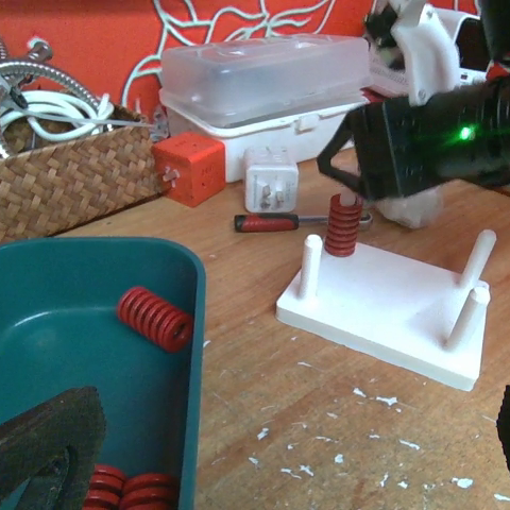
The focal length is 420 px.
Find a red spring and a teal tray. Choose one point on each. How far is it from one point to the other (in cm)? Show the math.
Red spring: pixel (166, 324), depth ≈ 28.8 cm
Teal tray: pixel (36, 328), depth ≈ 30.5 cm
Gap across the image ≈ 10.3 cm
Depth gap = 30.5 - 28.8 = 1.7 cm
Straight-line distance = √(gap across the image² + depth gap²) = √(10.3² + 1.7²) = 10.4 cm
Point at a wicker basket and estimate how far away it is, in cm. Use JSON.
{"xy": [52, 188], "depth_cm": 37.2}
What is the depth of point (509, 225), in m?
0.492
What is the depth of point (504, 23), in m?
0.193
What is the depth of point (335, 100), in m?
0.559
